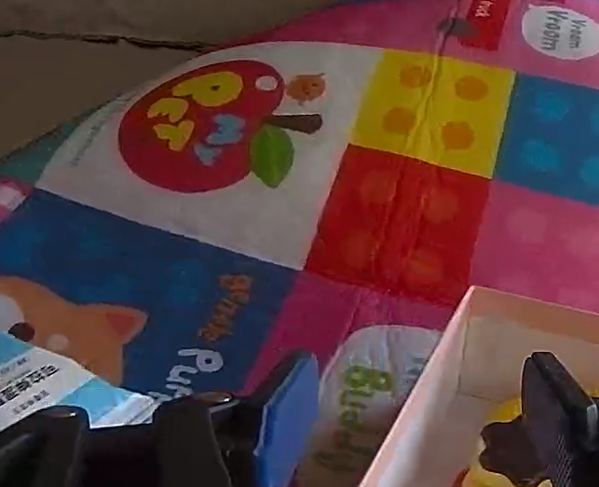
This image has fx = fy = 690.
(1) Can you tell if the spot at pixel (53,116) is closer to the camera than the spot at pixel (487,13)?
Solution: No.
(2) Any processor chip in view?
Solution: No.
